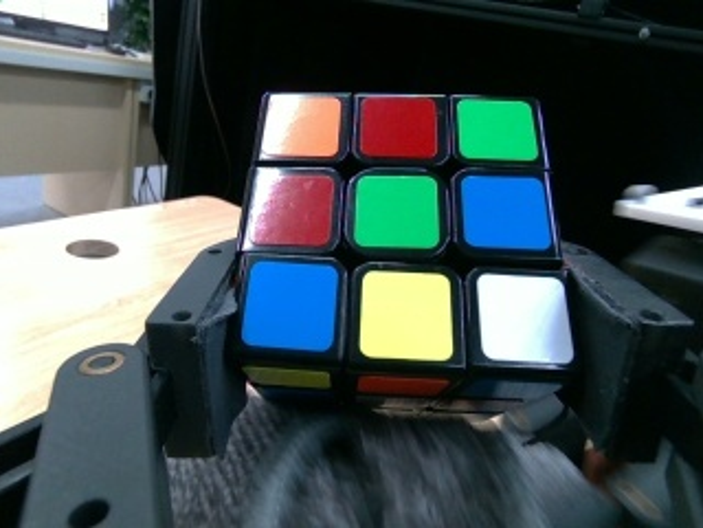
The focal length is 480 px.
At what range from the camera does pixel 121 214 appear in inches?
22.54

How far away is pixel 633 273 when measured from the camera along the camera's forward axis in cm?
16.3

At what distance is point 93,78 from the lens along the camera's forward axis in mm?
1611

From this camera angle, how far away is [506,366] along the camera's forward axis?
8.1 centimetres

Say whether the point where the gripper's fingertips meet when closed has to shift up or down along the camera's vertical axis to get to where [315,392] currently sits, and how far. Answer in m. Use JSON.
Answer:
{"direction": "down", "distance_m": 0.024}

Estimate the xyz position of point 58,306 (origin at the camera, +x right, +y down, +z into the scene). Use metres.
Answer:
(-0.233, 0.034, 0.373)

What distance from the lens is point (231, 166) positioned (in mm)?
1610

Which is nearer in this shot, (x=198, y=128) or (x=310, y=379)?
(x=310, y=379)

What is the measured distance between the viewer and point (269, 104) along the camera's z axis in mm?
113

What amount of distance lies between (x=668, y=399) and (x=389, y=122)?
0.072 metres

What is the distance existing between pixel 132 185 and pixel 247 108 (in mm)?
667

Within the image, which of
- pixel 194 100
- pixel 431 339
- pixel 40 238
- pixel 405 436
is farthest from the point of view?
pixel 194 100

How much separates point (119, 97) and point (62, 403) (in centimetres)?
195.3

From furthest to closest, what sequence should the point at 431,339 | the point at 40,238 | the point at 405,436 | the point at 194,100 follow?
1. the point at 194,100
2. the point at 40,238
3. the point at 405,436
4. the point at 431,339

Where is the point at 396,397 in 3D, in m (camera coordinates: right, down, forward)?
(0.009, 0.026, 0.095)

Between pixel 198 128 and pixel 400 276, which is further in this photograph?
pixel 198 128

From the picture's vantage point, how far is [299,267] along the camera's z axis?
89 mm

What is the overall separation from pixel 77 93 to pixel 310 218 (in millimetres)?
1834

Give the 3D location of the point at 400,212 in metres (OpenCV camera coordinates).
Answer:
(0.010, -0.010, 0.094)

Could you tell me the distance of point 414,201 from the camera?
0.095 meters

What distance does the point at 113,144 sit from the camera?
5.800 ft

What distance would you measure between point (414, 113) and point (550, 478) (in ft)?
0.316

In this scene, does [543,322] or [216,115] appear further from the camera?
[216,115]

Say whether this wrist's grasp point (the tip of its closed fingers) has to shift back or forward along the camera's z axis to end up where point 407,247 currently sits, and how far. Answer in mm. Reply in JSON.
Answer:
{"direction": "back", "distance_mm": 21}

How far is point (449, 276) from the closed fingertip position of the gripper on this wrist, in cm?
2.6

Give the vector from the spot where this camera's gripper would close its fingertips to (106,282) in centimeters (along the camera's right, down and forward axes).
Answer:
(-22.7, 1.5, 31.0)
